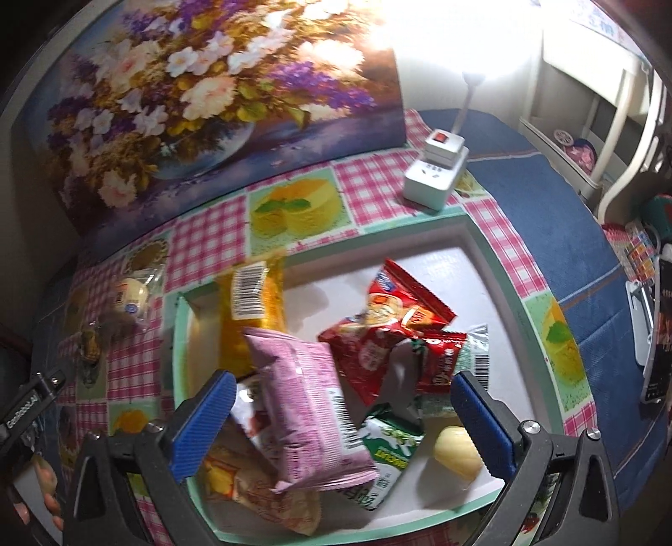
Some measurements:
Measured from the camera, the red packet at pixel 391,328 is 15.2 cm away.
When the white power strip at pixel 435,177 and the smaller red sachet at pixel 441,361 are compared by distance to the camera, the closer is the smaller red sachet.
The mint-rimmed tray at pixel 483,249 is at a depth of 20.6 cm.
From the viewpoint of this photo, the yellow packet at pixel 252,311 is 17.4 cm away.
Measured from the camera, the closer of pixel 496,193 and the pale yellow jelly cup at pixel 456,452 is the pale yellow jelly cup at pixel 456,452.
